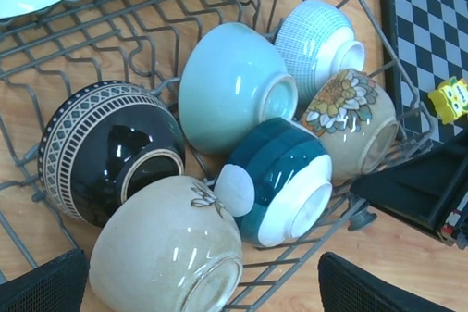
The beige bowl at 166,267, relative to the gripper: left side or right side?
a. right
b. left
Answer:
b
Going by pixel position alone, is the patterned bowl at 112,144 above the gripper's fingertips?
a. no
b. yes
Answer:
b
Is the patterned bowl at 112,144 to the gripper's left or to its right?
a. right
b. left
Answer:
b
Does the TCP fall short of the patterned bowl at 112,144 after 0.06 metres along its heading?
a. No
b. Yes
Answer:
b
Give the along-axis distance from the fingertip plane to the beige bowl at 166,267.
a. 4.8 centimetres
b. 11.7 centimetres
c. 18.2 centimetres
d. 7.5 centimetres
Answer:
a
